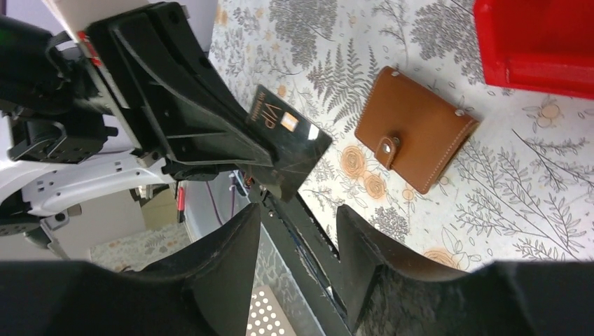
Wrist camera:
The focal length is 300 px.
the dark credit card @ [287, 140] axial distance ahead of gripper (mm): 53
